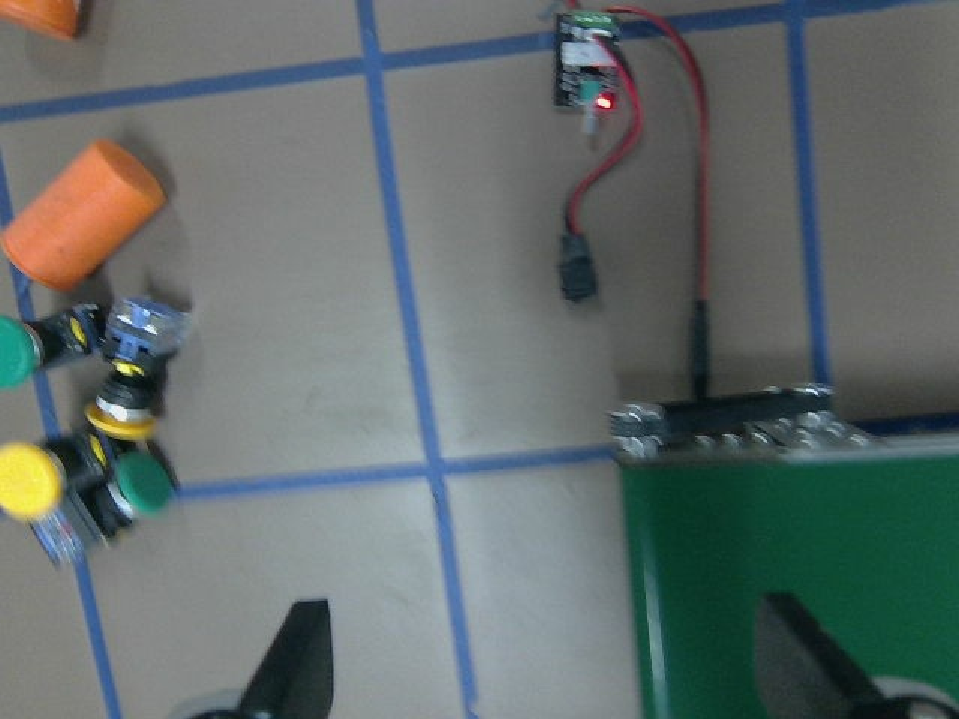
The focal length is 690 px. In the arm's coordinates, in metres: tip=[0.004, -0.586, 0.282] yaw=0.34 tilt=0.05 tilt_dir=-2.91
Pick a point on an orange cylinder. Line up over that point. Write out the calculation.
Orange cylinder: pixel (105, 195)
Spot straight below the gripper: (527, 408)
Error right in the picture ≈ -0.234 m
Error up in the picture ≈ 0.132 m
Picture right, in the arm's axes = (cos(yaw), sin(yaw)) = (cos(0.34), sin(0.34)) = (0.943, 0.333)
Picture up, in the arm's axes = (-sin(yaw), cos(yaw)) = (-0.333, 0.943)
Move = error right × picture right + error up × picture up = -0.234 × (0.943, 0.333) + 0.132 × (-0.333, 0.943) = (-0.265, 0.047) m
New position = tip + move = (0.004, -0.586) + (-0.265, 0.047) = (-0.261, -0.539) m
Length of the move = √((-0.265)² + 0.047²) = 0.269 m
Lined up before moving (within 0.02 m)? 0.269 ≥ 0.02, so no
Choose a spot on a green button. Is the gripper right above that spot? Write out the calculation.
Green button: pixel (144, 483)
Spot straight below the gripper: (527, 408)
Error right in the picture ≈ -0.236 m
Error up in the picture ≈ -0.040 m
Picture right, in the arm's axes = (cos(yaw), sin(yaw)) = (cos(0.34), sin(0.34)) = (0.943, 0.333)
Picture up, in the arm's axes = (-sin(yaw), cos(yaw)) = (-0.333, 0.943)
Move = error right × picture right + error up × picture up = -0.236 × (0.943, 0.333) + (-0.040) × (-0.333, 0.943) = (-0.209, -0.116) m
New position = tip + move = (0.004, -0.586) + (-0.209, -0.116) = (-0.205, -0.702) m
Length of the move = √((-0.209)² + (-0.116)²) = 0.239 m
Lined up (within 0.02 m)? 0.239 ≥ 0.02, so no
